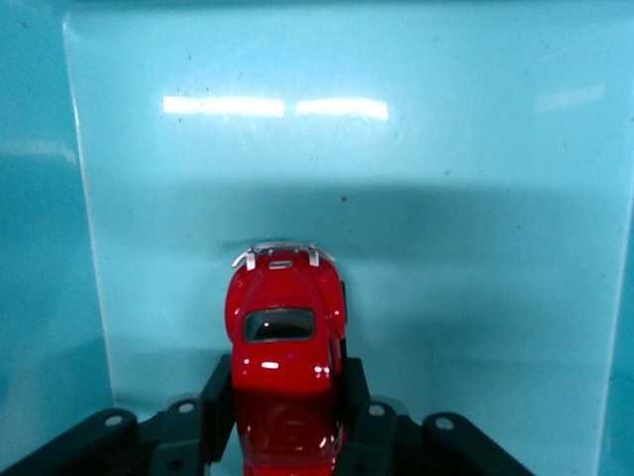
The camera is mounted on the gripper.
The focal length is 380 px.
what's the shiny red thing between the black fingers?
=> a toy car
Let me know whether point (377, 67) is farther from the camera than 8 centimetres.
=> yes
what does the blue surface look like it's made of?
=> it looks like smooth, shiny plastic.
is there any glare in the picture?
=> yes, there are bright white light reflections on the blue surface.
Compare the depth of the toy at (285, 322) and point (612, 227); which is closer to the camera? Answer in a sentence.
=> That's the toy at (285, 322).
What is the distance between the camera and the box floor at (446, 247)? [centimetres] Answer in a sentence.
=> I'd say 15.3 centimetres.
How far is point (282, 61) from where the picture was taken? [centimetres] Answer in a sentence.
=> The depth is 14.1 centimetres.
